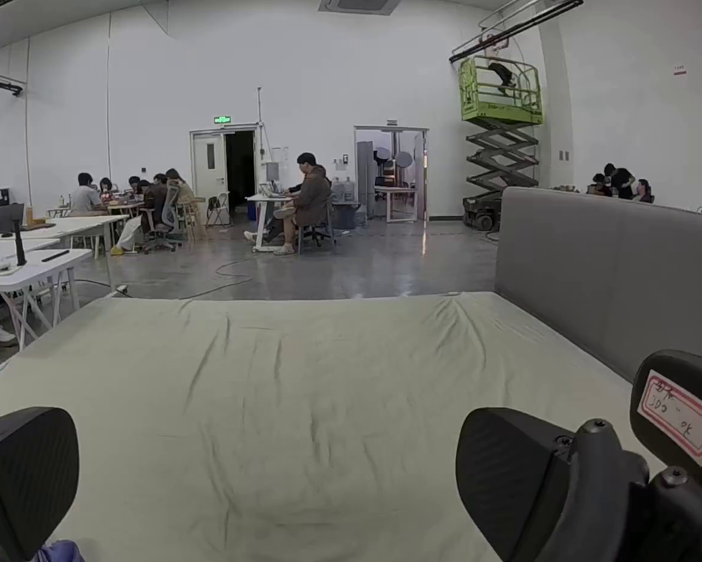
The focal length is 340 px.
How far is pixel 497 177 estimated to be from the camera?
6888mm

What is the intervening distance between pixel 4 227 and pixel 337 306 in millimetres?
2490

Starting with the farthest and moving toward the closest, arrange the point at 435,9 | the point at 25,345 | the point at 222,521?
the point at 435,9 > the point at 25,345 > the point at 222,521

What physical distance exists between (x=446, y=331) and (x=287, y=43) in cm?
719.0

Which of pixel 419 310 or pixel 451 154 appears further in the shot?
pixel 451 154

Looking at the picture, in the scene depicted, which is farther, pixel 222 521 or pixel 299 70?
pixel 299 70

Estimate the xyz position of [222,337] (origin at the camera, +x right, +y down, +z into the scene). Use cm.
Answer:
(-43.8, 20.4, 113.0)

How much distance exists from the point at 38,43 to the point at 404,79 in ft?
29.766

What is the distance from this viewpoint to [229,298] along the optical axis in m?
2.872

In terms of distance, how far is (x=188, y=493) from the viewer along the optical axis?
516 millimetres

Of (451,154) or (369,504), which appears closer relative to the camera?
(369,504)

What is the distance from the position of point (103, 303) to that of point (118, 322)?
290 mm

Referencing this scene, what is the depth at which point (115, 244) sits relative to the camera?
14.058 ft

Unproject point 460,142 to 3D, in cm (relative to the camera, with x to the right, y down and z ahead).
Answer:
(265.1, -307.8, 738.0)

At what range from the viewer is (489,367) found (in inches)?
40.16

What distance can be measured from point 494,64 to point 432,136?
2.181m

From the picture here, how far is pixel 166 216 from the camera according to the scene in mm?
4320

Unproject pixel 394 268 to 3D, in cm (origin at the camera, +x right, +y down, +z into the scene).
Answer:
(51.1, -13.8, 403.5)

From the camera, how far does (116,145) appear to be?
580.9 cm

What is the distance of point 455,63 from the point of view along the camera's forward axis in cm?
683.7

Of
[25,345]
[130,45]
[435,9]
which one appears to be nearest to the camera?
[25,345]

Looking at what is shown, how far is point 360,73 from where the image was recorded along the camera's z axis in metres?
6.531

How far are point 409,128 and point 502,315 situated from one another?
666.9cm
